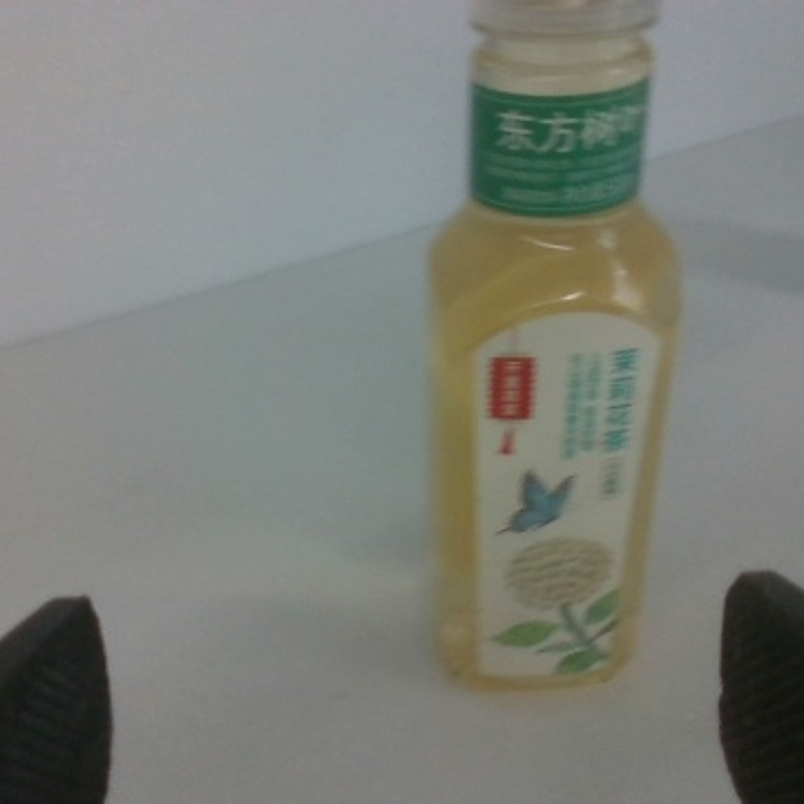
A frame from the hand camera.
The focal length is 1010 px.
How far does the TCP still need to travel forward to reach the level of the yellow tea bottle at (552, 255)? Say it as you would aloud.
Five inches.
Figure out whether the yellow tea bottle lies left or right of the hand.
Right.
